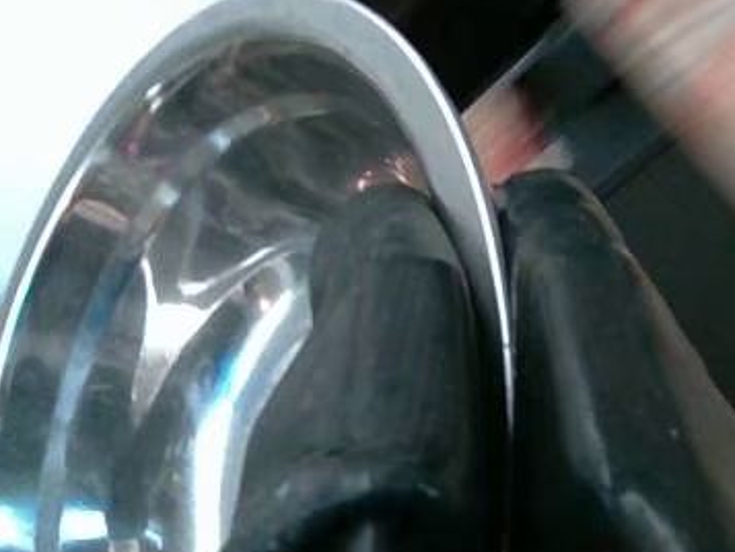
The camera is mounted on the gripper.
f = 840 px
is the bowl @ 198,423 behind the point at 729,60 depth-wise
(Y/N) N
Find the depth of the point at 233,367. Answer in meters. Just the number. 0.176
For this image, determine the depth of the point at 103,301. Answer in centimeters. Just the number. 18.4
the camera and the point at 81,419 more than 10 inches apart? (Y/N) N
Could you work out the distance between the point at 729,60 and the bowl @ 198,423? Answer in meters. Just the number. 0.282
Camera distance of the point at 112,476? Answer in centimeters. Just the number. 18.3
